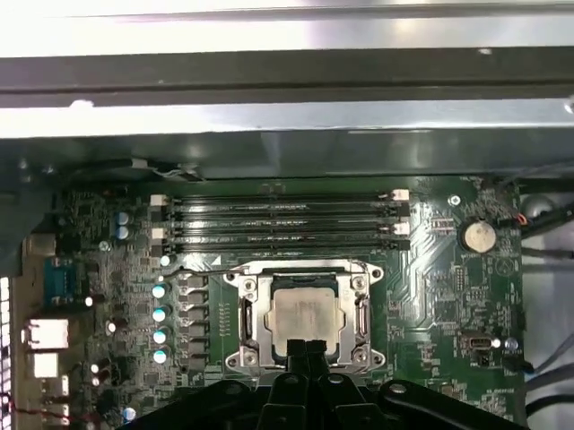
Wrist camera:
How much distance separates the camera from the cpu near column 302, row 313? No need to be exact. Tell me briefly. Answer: Its depth is about 222 millimetres.
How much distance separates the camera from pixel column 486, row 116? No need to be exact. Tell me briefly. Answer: Its depth is about 82 millimetres.
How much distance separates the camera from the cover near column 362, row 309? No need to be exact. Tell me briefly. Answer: Its depth is about 224 millimetres.
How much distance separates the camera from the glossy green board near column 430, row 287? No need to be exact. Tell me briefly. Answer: Its depth is about 230 millimetres.
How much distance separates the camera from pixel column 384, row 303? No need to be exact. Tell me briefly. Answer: Its depth is about 230 millimetres.
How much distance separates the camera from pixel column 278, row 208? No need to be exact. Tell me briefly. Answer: Its depth is about 229 millimetres.
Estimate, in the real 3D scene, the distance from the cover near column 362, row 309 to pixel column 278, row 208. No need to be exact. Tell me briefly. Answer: About 83 millimetres apart.
